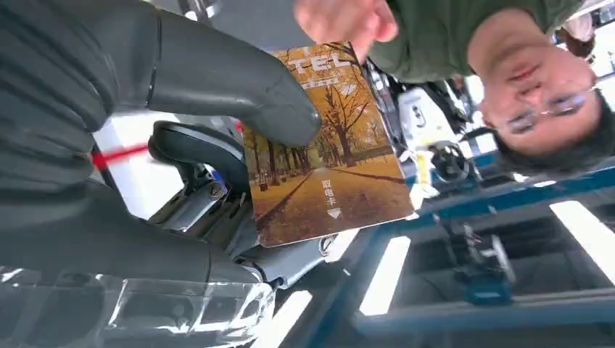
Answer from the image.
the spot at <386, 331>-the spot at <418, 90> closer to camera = spot at <418, 90>
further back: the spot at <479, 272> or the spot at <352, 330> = spot at <352, 330>
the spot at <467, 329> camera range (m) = 2.03
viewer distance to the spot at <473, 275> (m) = 1.90
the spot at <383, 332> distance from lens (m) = 2.28
